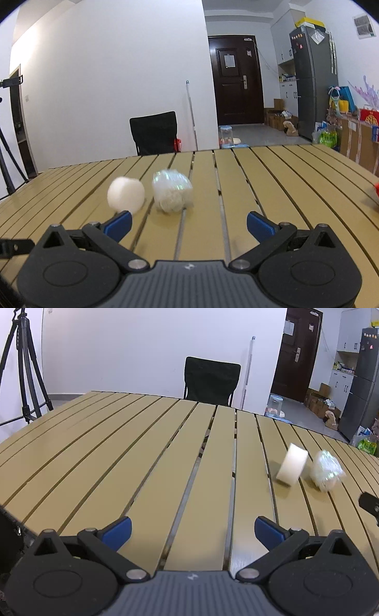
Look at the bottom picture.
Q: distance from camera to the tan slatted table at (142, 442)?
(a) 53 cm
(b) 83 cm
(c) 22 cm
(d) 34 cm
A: (d)
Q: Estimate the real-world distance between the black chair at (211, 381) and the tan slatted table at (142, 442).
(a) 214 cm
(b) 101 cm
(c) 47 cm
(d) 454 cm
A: (b)
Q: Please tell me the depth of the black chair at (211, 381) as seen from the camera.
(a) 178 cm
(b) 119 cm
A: (b)
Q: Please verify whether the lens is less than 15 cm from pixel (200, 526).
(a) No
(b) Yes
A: (a)
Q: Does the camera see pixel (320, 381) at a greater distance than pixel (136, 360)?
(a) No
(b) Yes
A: (b)
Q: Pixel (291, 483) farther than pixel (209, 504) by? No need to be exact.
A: 4 cm
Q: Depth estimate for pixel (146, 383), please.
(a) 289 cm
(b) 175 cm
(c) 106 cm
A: (b)
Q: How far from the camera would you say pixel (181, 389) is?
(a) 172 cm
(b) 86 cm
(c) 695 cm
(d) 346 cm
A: (a)
